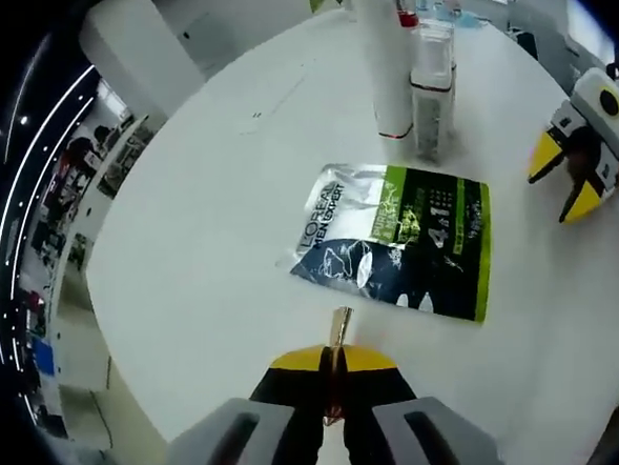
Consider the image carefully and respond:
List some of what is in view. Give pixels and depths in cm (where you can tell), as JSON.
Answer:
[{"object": "thin gold strip", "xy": [341, 325]}, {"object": "flat sachet", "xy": [398, 238], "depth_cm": 14.6}]

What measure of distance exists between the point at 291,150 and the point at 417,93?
0.496ft

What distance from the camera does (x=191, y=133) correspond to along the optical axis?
1.303 ft

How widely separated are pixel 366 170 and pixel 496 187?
119mm

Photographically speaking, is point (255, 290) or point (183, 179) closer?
point (255, 290)

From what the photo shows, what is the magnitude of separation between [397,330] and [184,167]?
380 mm

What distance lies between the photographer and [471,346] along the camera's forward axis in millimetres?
98

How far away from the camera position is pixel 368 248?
15.1 centimetres

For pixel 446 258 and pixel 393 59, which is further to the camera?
pixel 446 258

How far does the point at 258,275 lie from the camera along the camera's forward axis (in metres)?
0.178

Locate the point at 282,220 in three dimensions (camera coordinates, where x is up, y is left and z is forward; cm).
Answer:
(1.1, 2.4, 19.3)

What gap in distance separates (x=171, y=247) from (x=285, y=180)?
0.548ft

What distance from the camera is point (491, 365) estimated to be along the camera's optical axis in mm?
85

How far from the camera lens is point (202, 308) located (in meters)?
0.184

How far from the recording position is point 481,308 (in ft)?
0.345

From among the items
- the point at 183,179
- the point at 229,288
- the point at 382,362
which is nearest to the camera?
the point at 382,362

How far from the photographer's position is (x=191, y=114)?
0.485 meters

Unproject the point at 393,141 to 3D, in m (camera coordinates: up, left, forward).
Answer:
(0.074, -0.066, 0.160)
